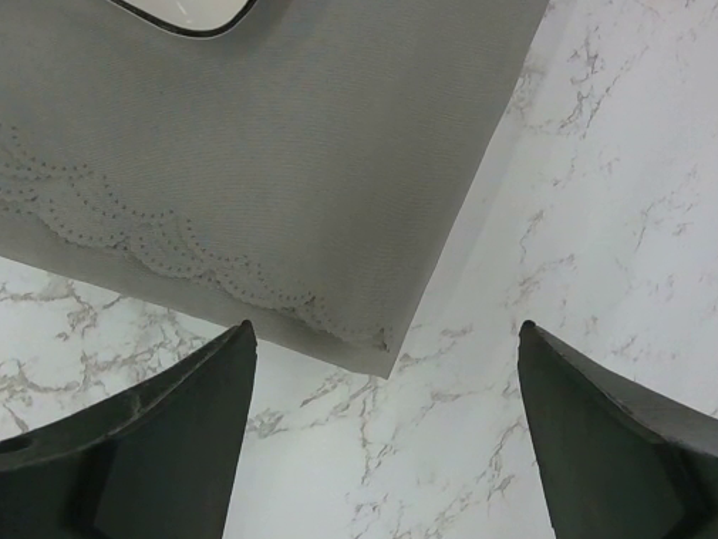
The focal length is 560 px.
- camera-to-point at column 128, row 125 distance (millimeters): 215
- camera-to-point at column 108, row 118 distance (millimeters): 213
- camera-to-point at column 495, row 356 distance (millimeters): 286
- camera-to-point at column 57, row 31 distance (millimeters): 205
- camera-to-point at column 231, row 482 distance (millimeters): 128
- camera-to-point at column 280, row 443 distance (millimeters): 260
